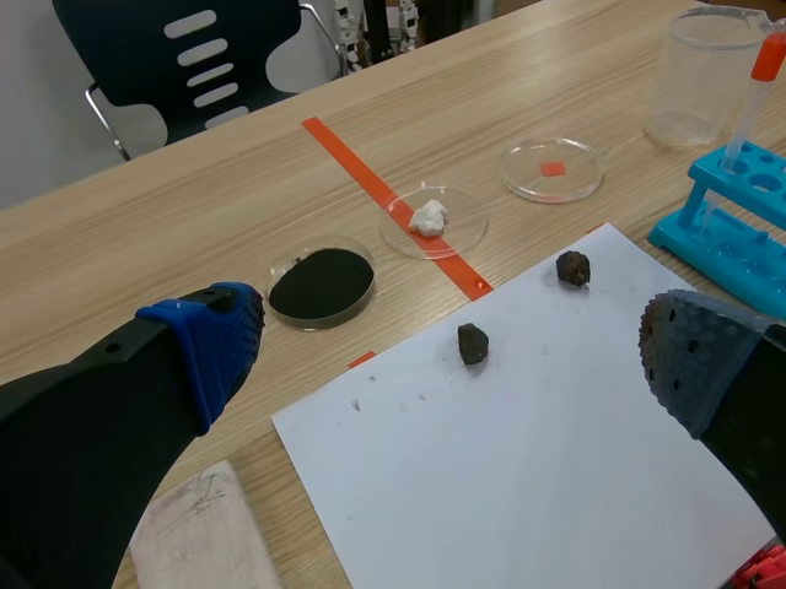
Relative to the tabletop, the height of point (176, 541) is 0.6 inches.
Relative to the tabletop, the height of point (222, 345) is 7.9 inches.
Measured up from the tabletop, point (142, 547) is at 0.6 inches.
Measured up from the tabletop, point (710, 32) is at 2.9 inches.
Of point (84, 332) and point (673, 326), point (673, 326) is higher.
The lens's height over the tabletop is 11.0 inches.
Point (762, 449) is 7.8 inches above the tabletop.
